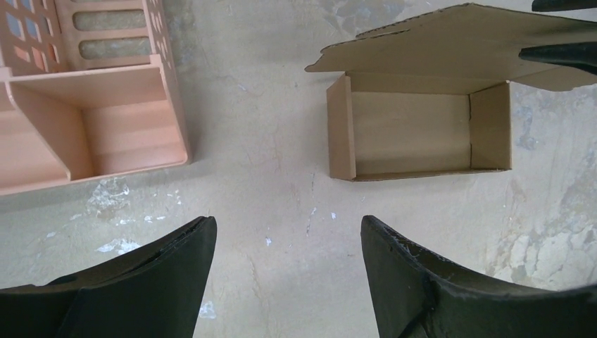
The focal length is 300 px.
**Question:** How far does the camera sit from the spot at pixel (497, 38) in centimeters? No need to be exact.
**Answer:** 17 centimeters

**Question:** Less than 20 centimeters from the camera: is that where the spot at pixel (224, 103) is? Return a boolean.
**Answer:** false

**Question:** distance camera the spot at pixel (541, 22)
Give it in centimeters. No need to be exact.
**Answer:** 14 centimeters

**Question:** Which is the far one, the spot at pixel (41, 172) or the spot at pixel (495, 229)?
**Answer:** the spot at pixel (495, 229)

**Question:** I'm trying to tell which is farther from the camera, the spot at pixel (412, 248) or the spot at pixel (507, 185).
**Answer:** the spot at pixel (507, 185)

